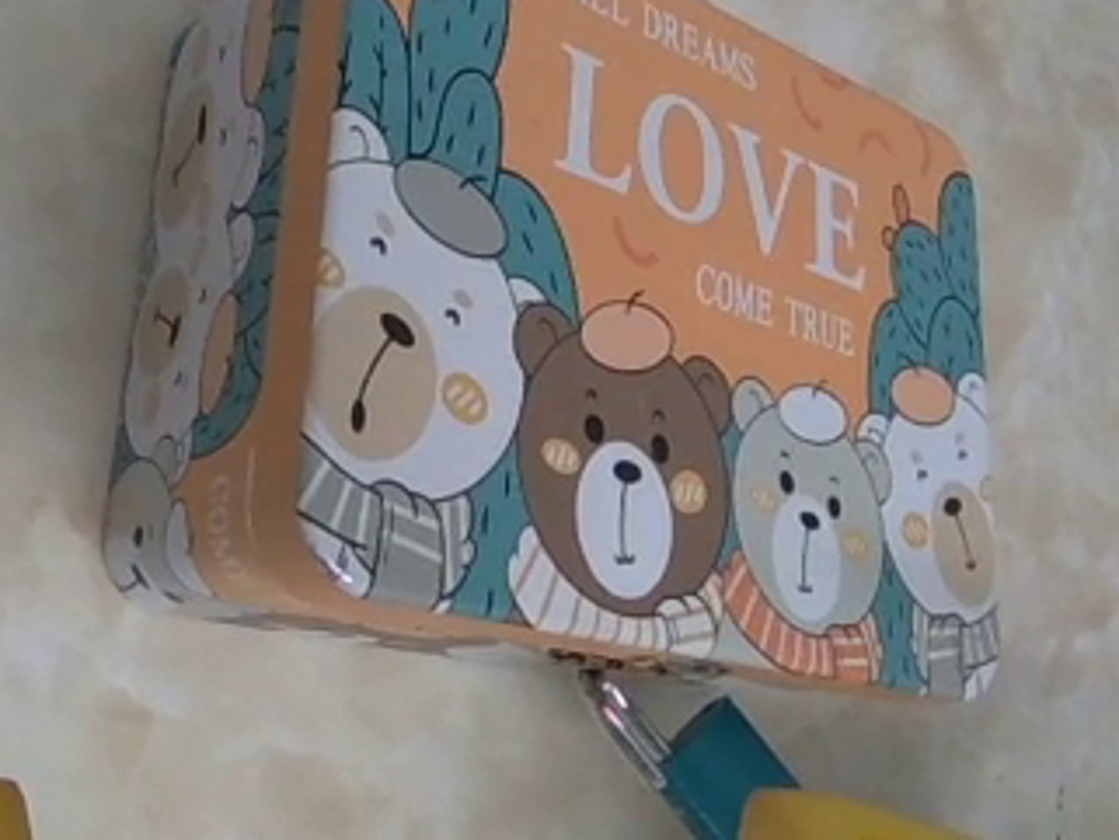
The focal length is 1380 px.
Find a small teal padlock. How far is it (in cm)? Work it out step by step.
Position in the image: (719, 761)
Edges: (645, 778), (733, 705)
Apparent size = sqrt((733 - 645)**2 + (778 - 705)**2) = 114 px
Physical size ~ 2.6 cm
Depth = focal length * physical size / apparent size = 1380 * 2.6 / 114 = 31.5 cm
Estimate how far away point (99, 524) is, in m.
0.255
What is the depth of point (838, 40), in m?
0.427
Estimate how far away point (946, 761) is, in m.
0.385
